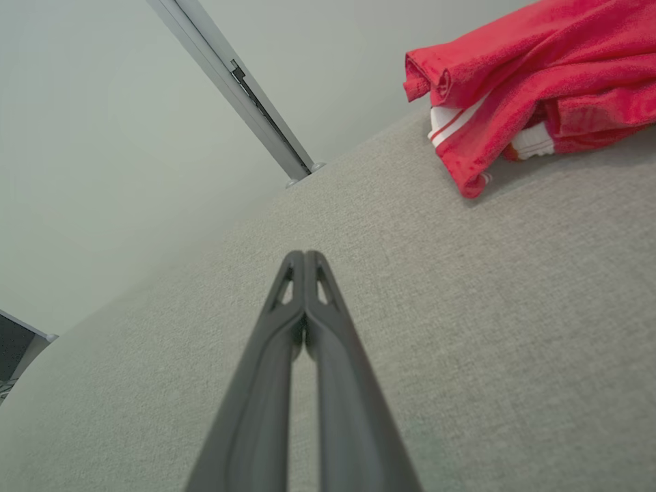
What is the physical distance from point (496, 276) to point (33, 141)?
0.89m

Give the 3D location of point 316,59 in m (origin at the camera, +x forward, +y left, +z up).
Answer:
(0.602, 0.022, 0.340)

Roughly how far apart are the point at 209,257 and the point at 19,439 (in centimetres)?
32.5

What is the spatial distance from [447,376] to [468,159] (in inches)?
5.47

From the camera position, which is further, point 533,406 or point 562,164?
point 562,164

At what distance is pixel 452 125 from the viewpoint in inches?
9.93

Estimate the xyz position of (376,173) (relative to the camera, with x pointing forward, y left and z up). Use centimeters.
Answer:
(33.6, -4.8, 7.3)

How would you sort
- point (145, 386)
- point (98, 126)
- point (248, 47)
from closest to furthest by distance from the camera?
point (145, 386), point (248, 47), point (98, 126)

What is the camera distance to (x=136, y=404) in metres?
0.29

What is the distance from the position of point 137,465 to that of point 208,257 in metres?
0.24

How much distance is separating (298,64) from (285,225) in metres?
0.39

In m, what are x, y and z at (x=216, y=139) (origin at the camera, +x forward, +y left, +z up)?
(0.681, 0.233, 0.223)

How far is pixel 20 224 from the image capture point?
0.78 m

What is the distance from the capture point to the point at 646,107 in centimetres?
17.7

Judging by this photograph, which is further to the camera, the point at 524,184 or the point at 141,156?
the point at 141,156

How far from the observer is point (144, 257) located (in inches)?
33.99

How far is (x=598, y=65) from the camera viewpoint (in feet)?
0.61

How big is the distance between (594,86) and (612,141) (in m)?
0.04

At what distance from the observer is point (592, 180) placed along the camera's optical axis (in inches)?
8.01

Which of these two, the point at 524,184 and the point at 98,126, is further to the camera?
the point at 98,126

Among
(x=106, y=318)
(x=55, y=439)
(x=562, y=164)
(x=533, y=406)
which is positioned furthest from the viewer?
(x=106, y=318)

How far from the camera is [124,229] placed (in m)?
0.81

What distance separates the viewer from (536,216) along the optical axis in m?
0.21
